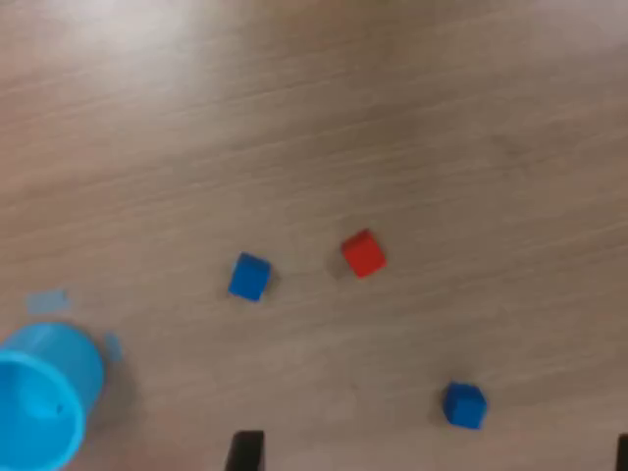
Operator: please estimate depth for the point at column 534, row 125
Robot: approx. 45.5 centimeters
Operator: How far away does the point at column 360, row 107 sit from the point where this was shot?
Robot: approx. 44.8 centimeters
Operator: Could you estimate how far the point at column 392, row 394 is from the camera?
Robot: approx. 51.1 centimeters
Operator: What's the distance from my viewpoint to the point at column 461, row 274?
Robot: approx. 48.5 centimeters
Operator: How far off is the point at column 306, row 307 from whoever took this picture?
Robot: approx. 48.8 centimeters
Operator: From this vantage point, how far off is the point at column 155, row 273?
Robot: approx. 47.7 centimeters
